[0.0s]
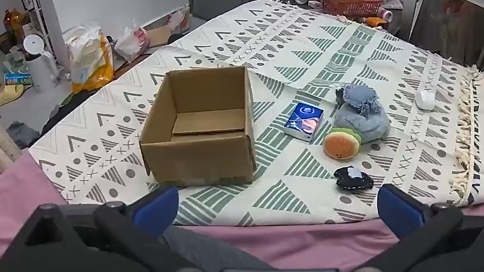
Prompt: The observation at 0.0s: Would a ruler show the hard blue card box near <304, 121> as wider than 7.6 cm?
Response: no

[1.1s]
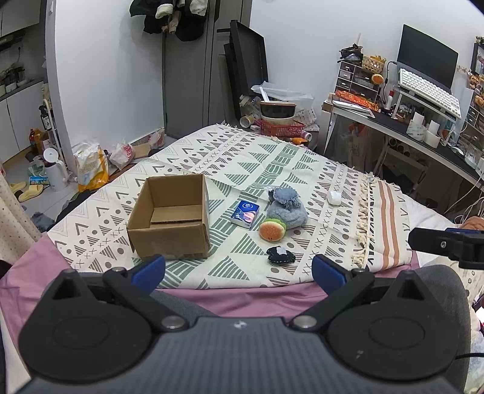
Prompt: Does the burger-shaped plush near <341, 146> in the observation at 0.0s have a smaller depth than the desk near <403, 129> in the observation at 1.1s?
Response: yes

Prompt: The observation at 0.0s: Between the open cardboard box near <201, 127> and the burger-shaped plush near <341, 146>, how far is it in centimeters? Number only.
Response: 26.3

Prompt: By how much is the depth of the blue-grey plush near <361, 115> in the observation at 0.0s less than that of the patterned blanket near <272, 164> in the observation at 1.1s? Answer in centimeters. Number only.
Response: 30.0

